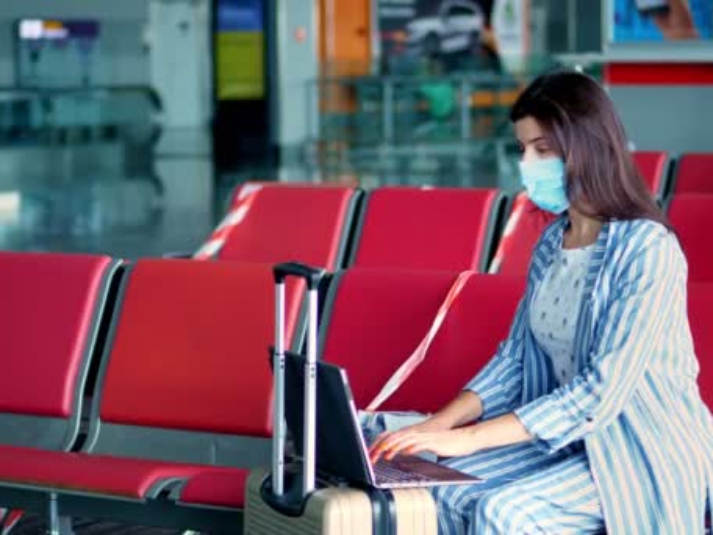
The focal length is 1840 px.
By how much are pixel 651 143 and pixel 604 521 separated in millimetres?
10731

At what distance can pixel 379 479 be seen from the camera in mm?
3618

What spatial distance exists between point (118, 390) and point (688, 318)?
159cm

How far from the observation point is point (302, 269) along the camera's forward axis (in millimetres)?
3698

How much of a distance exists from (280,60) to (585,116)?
881 inches

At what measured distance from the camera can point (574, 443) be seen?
3.77m

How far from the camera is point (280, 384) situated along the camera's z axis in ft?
12.5

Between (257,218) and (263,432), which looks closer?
(263,432)

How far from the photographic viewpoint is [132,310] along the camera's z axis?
5.04 metres

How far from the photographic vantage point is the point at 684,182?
8.66m

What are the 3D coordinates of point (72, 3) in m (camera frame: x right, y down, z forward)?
(-4.35, -4.04, 28.14)

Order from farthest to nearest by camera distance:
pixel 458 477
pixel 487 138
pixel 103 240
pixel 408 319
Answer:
pixel 487 138, pixel 103 240, pixel 408 319, pixel 458 477

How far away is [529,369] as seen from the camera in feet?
12.9

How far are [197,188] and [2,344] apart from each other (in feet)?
45.5

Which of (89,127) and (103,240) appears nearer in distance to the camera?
(103,240)

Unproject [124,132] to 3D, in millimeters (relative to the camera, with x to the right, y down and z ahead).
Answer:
(-3283, -1912, 25968)

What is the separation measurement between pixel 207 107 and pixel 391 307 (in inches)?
1036

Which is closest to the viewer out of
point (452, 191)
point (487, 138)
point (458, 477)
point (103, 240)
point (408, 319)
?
point (458, 477)

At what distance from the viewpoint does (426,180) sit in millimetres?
19774

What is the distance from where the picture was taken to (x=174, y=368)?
4921mm

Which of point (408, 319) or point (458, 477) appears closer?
point (458, 477)

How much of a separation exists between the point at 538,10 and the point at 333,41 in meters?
2.94

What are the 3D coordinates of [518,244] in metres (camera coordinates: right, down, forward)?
(0.62, -0.09, 7.07)
